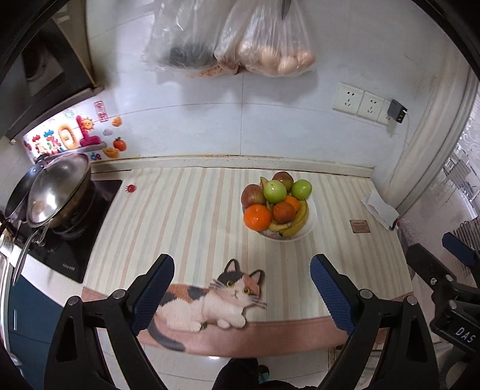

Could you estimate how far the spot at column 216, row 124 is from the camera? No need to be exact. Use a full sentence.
The range from the camera to the spot at column 216, row 124 is 0.51 m.

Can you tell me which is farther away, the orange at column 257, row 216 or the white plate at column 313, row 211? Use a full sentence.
Depth comparison of the orange at column 257, row 216 and the white plate at column 313, row 211: the farther is the white plate.

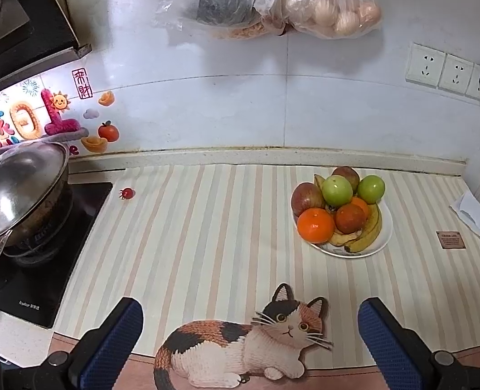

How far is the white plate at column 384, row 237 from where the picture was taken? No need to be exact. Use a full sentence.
The white plate at column 384, row 237 is at a depth of 0.47 m.

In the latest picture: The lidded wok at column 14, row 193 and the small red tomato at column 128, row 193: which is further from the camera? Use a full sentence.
Between the lidded wok at column 14, row 193 and the small red tomato at column 128, row 193, the greater distance from the camera belongs to the small red tomato.

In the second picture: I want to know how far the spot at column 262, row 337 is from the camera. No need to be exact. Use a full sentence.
The camera depth at the spot at column 262, row 337 is 0.38 m.

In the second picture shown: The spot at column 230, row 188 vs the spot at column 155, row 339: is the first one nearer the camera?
No

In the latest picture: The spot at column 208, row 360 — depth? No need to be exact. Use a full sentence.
Looking through the camera, the spot at column 208, row 360 is about 0.36 m away.

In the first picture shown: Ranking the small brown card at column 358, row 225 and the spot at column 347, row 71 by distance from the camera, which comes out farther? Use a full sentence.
As for the small brown card at column 358, row 225 and the spot at column 347, row 71, the farther away is the small brown card at column 358, row 225.

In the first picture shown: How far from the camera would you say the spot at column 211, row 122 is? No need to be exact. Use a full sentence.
The estimated depth of the spot at column 211, row 122 from the camera is 0.50 m.

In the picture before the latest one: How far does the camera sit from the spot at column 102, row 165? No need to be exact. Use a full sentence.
The spot at column 102, row 165 has a depth from the camera of 0.60 m.

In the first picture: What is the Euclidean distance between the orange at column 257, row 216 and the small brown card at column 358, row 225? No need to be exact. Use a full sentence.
The Euclidean distance from the orange at column 257, row 216 to the small brown card at column 358, row 225 measures 0.34 m.

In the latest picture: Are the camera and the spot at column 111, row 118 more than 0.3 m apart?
Yes

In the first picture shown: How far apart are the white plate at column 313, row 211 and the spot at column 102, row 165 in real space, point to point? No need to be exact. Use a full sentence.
From the white plate at column 313, row 211 to the spot at column 102, row 165 it is 0.80 m.

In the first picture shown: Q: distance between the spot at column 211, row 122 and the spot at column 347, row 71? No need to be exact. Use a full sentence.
From the spot at column 211, row 122 to the spot at column 347, row 71 it is 0.43 m.

